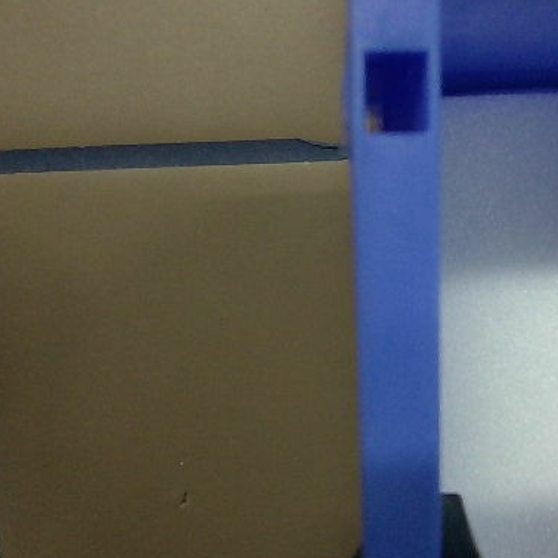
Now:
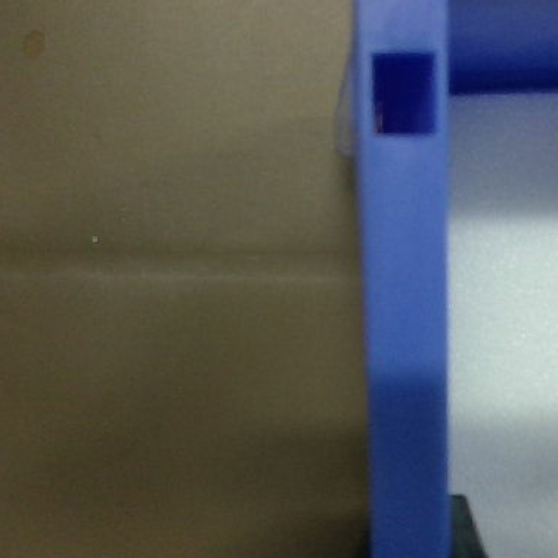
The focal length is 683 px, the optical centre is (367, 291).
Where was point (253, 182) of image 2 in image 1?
out of view
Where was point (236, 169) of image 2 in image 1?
out of view
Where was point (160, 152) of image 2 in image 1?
out of view
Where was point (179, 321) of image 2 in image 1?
out of view
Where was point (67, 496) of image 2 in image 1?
out of view
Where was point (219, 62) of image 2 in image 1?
out of view
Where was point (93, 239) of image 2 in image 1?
out of view
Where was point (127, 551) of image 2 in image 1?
out of view
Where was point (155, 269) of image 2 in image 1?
out of view
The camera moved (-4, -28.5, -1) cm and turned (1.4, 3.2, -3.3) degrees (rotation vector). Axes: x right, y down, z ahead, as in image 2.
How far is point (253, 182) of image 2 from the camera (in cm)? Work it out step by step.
In image 1: out of view, so can't triangulate
Depth ≈ 24.4 cm
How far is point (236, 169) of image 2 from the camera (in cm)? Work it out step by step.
In image 1: out of view, so can't triangulate
Depth ≈ 24.3 cm
